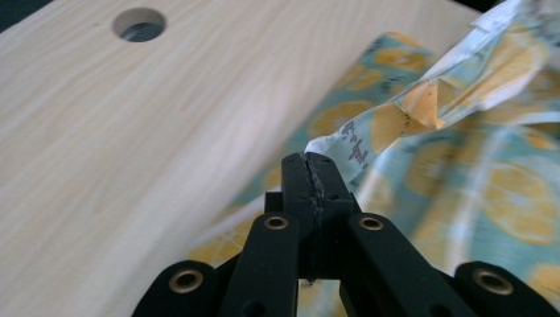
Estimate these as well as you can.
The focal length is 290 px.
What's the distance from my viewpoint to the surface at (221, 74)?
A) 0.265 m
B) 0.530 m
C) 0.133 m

A)

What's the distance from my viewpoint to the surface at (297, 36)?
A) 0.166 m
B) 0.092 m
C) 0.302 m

C)

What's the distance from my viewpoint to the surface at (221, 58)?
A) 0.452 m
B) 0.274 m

B)

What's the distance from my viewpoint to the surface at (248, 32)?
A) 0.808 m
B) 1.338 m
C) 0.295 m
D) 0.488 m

C)

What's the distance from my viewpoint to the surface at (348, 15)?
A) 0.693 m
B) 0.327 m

B)

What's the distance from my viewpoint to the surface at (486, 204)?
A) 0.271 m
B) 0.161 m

B)

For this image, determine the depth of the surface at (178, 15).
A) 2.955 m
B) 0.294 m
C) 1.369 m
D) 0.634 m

B)

